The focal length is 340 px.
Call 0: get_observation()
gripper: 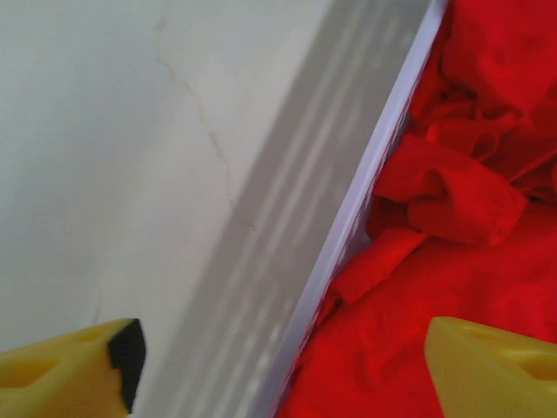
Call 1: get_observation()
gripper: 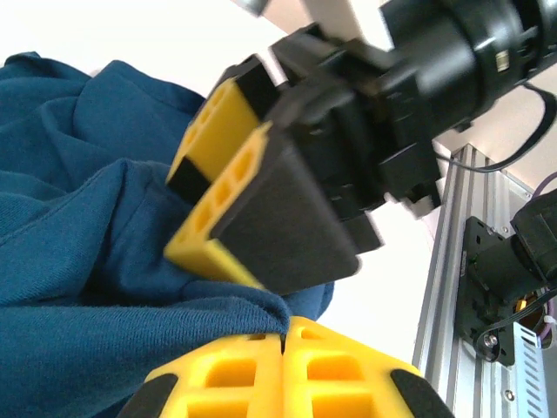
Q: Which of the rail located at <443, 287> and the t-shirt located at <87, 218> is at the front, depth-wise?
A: The t-shirt sits closer.
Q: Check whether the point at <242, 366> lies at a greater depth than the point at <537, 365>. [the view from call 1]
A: no
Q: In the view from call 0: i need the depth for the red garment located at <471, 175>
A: It's about 12.8 centimetres away.
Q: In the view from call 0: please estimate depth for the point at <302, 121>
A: Close to 21.4 centimetres.
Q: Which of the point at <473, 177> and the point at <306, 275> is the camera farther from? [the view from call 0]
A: The point at <306, 275>, by depth.
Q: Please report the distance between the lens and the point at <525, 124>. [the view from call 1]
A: That's 57.5 centimetres.
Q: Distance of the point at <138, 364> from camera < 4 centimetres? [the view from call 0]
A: no
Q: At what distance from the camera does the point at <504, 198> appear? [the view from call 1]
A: I'd say 56.4 centimetres.
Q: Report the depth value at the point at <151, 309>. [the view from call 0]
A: 20.9 centimetres or so.
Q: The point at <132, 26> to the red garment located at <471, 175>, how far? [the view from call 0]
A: Close to 24.3 centimetres.
